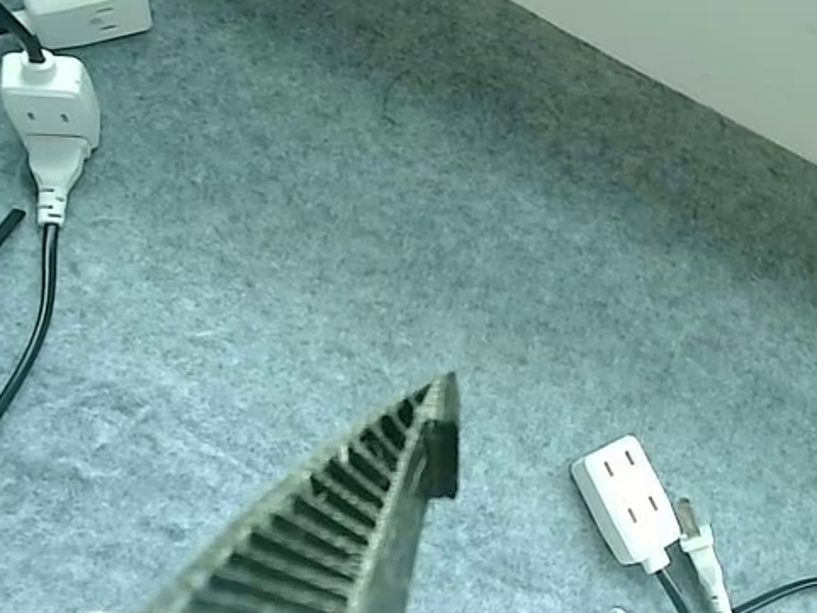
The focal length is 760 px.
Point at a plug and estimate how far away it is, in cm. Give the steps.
Pixel: (627, 503)
Edge pixels: (601, 449), (660, 568)
Apparent size = √((660 - 601)² + (568 - 449)²) = 133 px
True size ≈ 5.6 cm
Distance = focal length · true size / apparent size = 760 · 5.6 / 133 = 32.0 cm
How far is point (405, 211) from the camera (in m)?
0.38
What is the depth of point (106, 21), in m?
0.36
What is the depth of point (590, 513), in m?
0.35
